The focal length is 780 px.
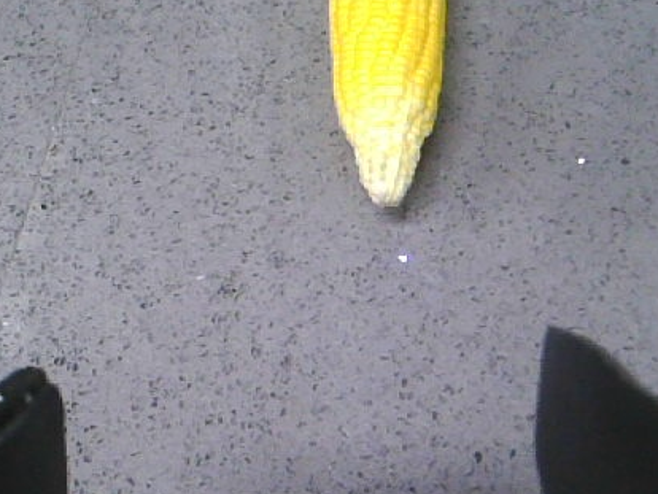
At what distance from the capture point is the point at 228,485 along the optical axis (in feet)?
0.847

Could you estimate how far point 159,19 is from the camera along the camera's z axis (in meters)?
0.358

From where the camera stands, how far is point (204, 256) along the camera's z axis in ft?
0.977

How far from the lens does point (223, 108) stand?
33.3cm

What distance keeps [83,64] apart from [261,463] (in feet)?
0.636

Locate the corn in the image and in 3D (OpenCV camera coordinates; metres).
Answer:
(388,7), at (0.023, -0.094, 0.303)

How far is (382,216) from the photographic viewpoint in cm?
30.9

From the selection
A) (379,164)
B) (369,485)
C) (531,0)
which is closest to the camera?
(369,485)

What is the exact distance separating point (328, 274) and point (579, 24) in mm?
174

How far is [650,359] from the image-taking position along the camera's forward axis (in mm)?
284

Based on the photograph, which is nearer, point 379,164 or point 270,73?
point 379,164

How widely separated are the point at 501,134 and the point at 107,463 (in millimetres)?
200

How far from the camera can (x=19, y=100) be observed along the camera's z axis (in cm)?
33.2

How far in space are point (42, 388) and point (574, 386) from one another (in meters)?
0.070

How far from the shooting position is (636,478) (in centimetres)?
9.2

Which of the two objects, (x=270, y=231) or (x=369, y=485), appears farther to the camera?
(x=270, y=231)

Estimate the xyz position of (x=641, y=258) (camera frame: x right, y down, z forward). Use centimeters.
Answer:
(11.7, 0.4, 30.3)

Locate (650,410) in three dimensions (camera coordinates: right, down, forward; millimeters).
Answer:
(38, 19, 96)
